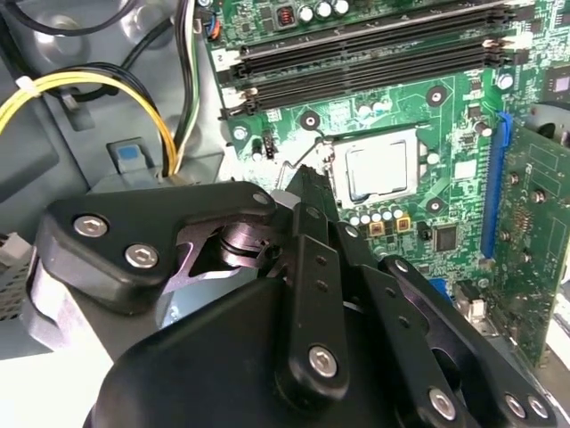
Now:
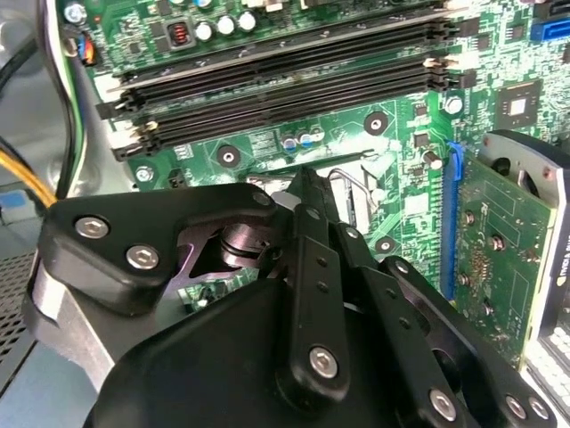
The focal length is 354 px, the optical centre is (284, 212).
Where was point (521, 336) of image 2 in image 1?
[556, 275]
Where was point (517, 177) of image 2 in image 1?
[560, 138]
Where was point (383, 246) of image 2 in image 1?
[433, 206]
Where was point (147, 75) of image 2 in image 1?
[257, 49]
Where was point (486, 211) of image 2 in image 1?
[530, 170]
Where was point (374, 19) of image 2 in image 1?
[444, 5]
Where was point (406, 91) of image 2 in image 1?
[465, 68]
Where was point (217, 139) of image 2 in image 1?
[303, 105]
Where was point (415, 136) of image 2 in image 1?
[469, 108]
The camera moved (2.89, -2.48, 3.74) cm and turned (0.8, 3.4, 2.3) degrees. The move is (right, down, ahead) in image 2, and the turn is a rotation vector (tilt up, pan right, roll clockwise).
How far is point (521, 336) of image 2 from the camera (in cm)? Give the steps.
Same point in image 1: (556, 275)
Lens distortion: small
Corrected for the turn = (556, 275) rotated by (-0.8, -3.4, -2.3) degrees = (527, 267)
Shift in y = 267 - 336 = -69 px
Pixels from centre = 267 - 212 = 55 px
Depth = (focal length * move down - pixels from centre * move ahead) / shift = (354 * (-2.48) - 55 * 3.74) / (-69) = (-877.92 - 205.7) / (-69) = -1083.62 / (-69) = 15.7 cm
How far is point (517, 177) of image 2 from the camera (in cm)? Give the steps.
Same point in image 1: (560, 138)
Lens distortion: small
Corrected for the turn = (560, 138) rotated by (-0.8, -3.4, -2.3) degrees = (524, 136)
Shift in y = 136 - 177 = -41 px
Pixels from centre = 136 - 212 = -76 px
Depth = (focal length * move down - pixels from centre * move ahead) / shift = (354 * (-2.48) - (-76) * 3.74) / (-41) = (-877.92 - (-284.24)) / (-41) = -593.68 / (-41) = 14.5 cm
